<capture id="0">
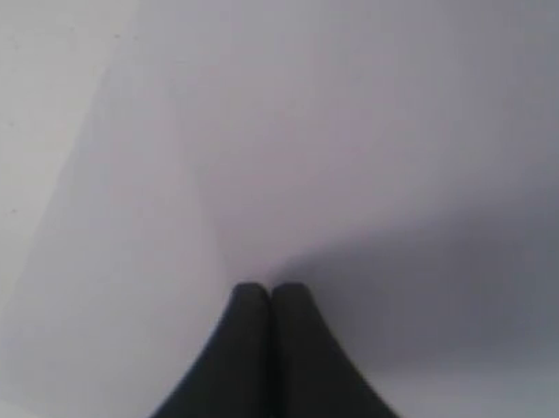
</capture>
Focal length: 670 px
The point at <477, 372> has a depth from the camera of 0.13 m.
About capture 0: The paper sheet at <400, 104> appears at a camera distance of 0.12 m.
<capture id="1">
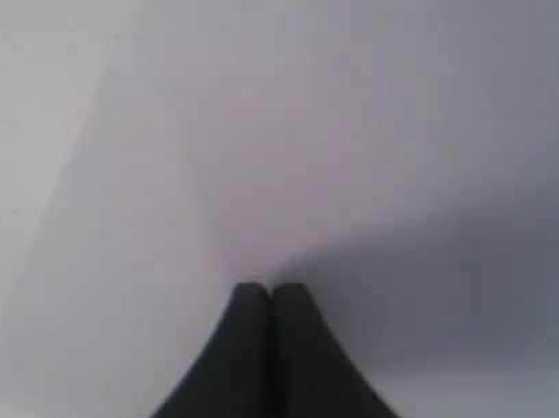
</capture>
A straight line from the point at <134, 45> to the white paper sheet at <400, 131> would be 0.05 m long.
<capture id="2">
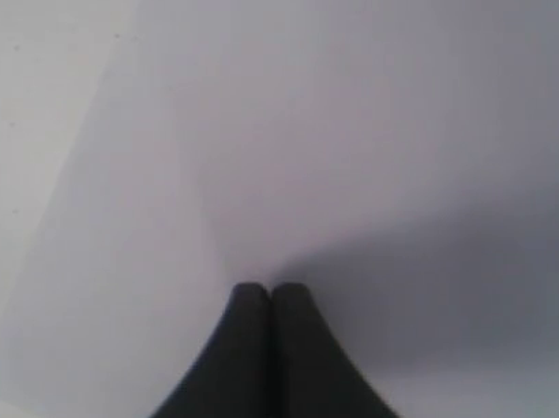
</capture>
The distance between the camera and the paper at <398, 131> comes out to 0.12 m.
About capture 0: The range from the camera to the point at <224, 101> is 0.12 m.
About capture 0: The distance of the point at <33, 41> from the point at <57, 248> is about 0.04 m.
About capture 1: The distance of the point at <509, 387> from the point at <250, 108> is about 0.07 m.
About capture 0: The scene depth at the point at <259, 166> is 0.12 m.
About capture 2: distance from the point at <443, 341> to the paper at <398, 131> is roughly 0.04 m
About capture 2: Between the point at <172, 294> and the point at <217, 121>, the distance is 0.03 m.
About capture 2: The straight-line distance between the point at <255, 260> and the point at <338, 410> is 0.04 m.
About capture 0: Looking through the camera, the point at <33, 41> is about 0.11 m away.
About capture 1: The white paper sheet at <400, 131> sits 0.12 m from the camera.
